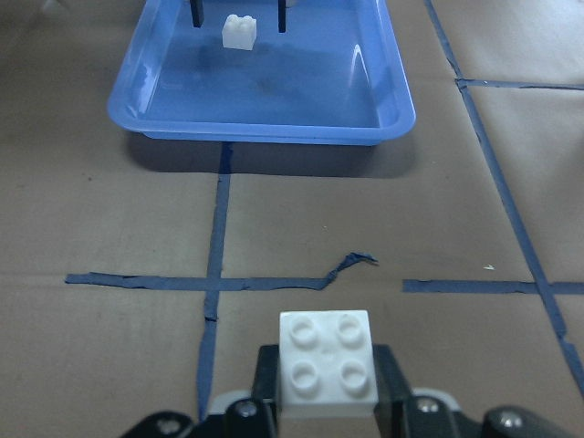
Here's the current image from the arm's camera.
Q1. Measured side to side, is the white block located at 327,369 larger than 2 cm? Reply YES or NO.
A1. YES

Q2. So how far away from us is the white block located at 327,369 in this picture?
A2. 140 mm

